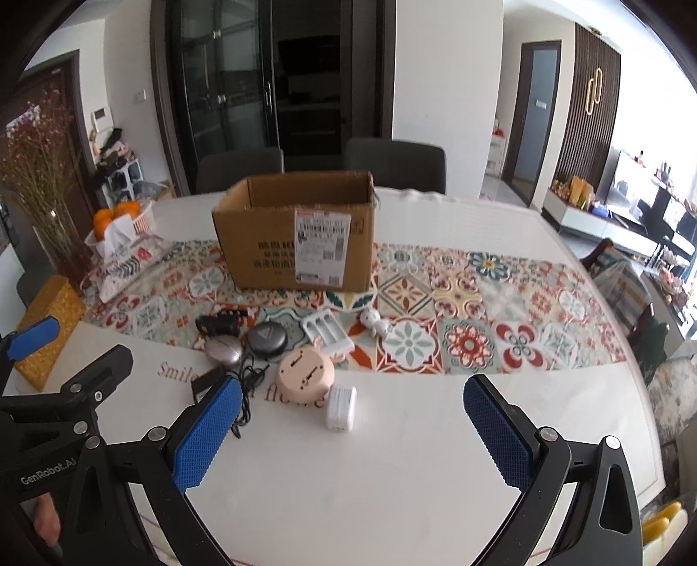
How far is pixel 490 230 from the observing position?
0.607 m

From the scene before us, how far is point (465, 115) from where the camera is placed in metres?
1.172

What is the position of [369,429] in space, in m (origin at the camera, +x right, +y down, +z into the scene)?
(0.020, 0.151, 0.286)

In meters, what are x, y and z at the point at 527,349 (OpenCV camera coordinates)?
(0.277, 0.079, 0.355)

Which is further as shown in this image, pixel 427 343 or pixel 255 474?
pixel 427 343

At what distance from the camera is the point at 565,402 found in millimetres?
285

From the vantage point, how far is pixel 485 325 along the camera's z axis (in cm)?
39.3

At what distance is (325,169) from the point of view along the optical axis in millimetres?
2836

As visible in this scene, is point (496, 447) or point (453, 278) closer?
point (496, 447)

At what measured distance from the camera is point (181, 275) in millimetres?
481

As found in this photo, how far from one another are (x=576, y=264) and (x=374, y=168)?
726mm

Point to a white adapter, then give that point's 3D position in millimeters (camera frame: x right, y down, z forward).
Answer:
(341, 407), at (-12, 111, 263)

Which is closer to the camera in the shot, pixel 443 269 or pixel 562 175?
pixel 443 269

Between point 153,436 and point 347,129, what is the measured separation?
6.221 feet

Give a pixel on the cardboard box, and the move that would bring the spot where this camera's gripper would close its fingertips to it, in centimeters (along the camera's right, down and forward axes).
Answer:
(296, 237), offset (-8.1, -12.5, 23.9)

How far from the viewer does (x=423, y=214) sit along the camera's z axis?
2.117ft

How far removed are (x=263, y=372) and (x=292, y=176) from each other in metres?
0.340

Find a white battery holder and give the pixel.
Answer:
(327, 333)

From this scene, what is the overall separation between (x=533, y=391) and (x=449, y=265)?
0.938 ft

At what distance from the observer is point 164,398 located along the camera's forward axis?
0.297 m
